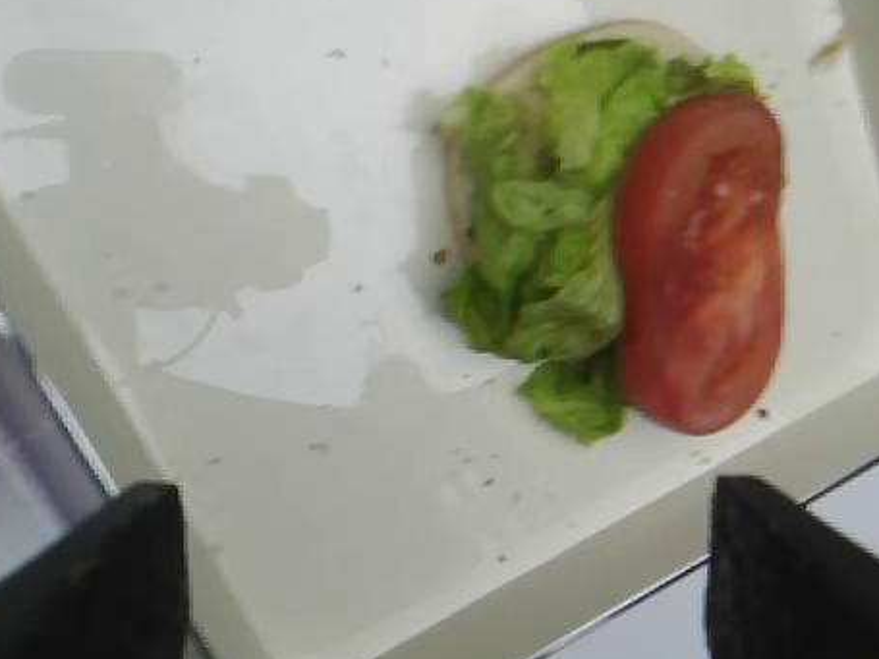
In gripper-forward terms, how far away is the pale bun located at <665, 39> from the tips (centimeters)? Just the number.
15.7

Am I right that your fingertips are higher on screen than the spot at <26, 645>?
yes

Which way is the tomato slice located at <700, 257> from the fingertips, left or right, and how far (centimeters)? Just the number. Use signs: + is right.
6.5

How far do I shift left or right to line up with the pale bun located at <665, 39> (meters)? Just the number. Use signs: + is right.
0.059

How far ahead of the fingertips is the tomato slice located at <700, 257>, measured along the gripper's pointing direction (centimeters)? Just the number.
12.5

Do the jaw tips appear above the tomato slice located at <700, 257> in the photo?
no

